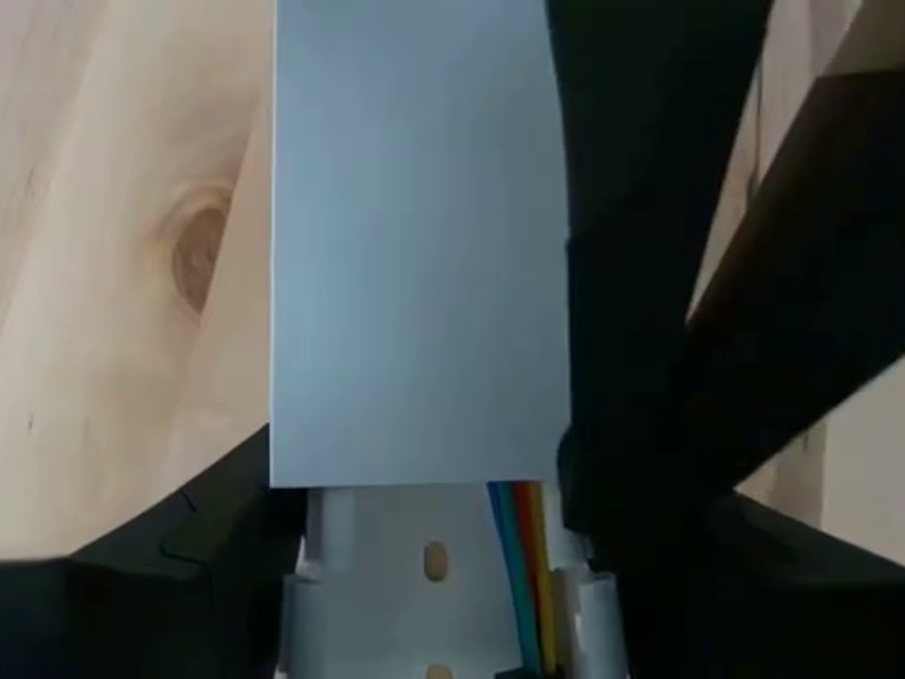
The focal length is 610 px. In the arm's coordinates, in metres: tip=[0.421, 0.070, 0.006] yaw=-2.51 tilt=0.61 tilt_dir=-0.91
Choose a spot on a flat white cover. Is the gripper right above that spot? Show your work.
Flat white cover: at (421, 248)
Spot straight below the gripper: (444, 451)
Error right in the picture: about -0.005 m
Error up in the picture: about 0.024 m
Picture right, in the arm's axes = (cos(yaw), sin(yaw)) = (cos(-2.51), sin(-2.51)) = (-0.807, -0.590)
Picture up, in the arm's axes = (-sin(yaw), cos(yaw)) = (0.590, -0.807)
Move = error right * picture right + error up * picture up = -0.005 * (-0.807, -0.590) + 0.024 * (0.590, -0.807) = (0.018, -0.016) m
Goal = tip + move = (0.421, 0.070) + (0.018, -0.016) = (0.439, 0.054) m
Distance to move = sqrt(0.018^2 + (-0.016)^2) = 0.024 m
Lined up (within 0.02 m)? 0.024 >= 0.02, so no
